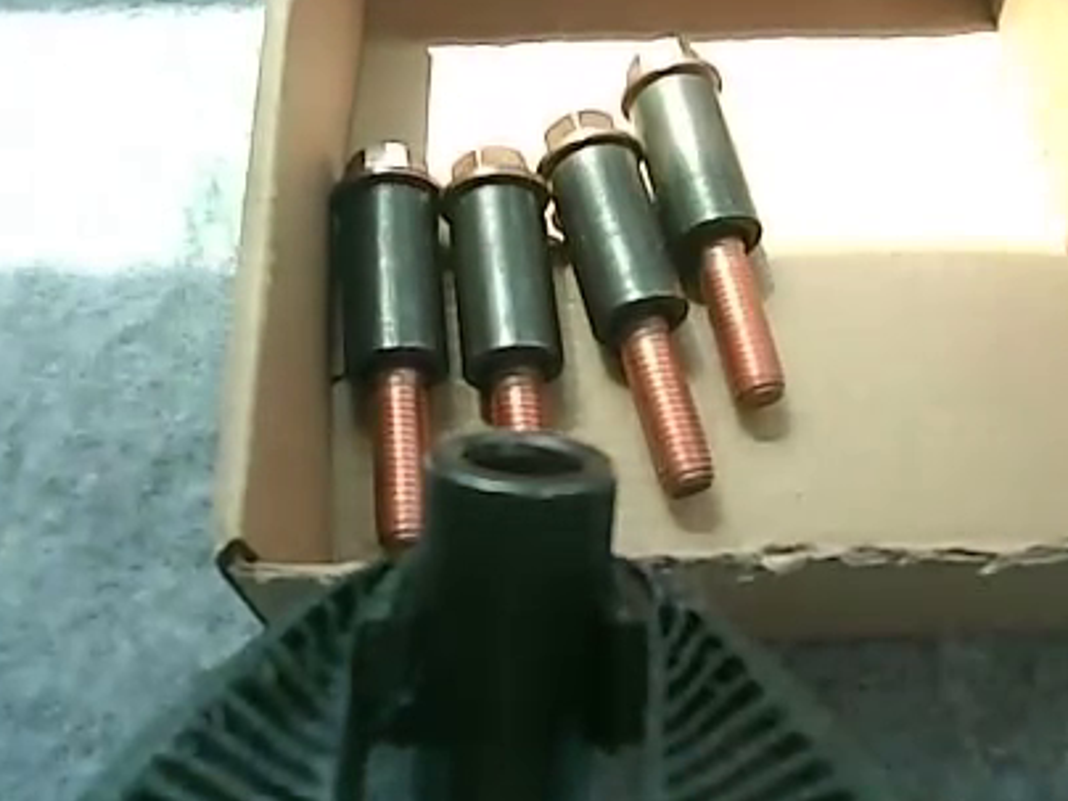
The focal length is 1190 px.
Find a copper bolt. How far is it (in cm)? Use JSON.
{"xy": [680, 453], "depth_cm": 19.9}
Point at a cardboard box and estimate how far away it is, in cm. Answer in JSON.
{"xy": [1066, 413], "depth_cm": 21.6}
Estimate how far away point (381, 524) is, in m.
0.194
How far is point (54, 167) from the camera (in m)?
0.236
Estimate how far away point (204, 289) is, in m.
0.223
